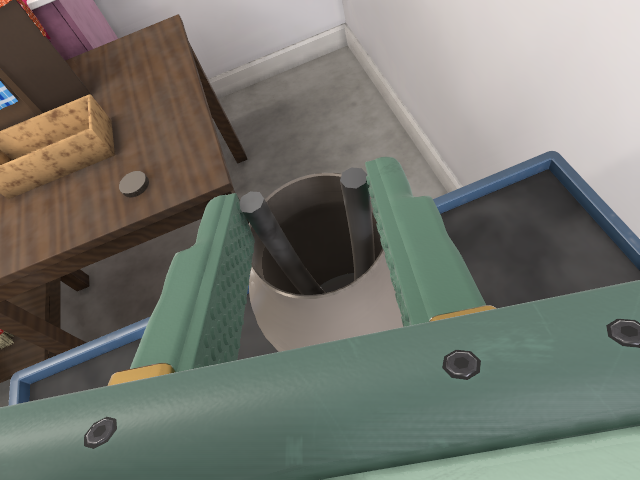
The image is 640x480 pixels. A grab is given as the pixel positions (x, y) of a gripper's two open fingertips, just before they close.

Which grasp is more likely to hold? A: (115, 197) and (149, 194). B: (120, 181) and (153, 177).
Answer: B

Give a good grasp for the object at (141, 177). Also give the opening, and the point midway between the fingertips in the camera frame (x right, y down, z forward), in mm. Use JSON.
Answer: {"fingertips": [[118, 197], [151, 173]], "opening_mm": 86, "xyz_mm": [-402, -118, 988]}

